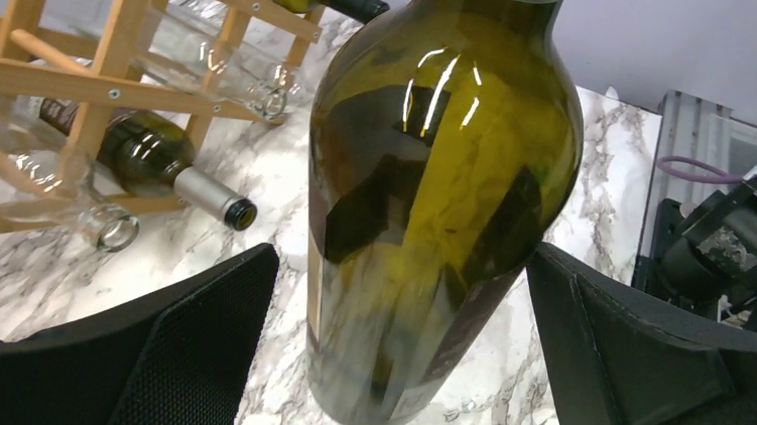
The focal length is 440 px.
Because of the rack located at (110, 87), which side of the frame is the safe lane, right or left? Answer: Right
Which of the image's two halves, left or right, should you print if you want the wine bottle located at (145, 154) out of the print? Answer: Right
